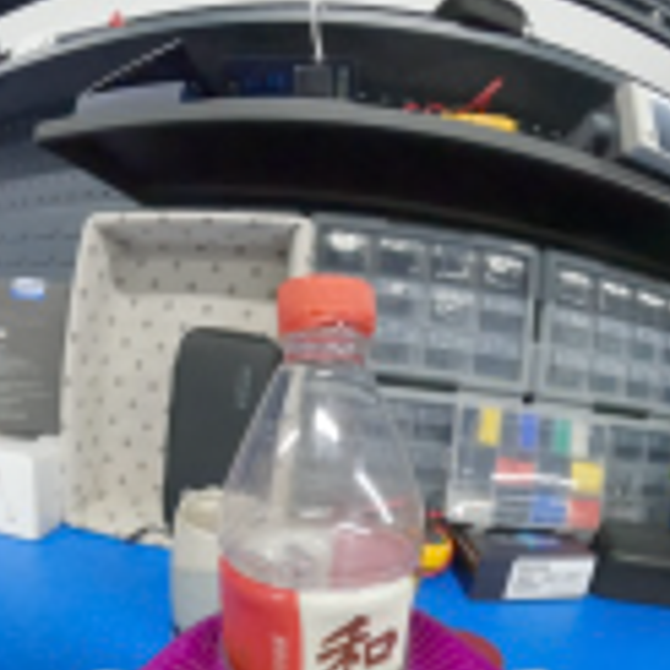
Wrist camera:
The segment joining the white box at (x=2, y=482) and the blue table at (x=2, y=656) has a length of 0.236 m.
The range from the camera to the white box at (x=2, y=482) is 0.389 m.
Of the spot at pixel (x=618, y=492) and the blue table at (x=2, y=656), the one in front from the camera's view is the blue table at (x=2, y=656).
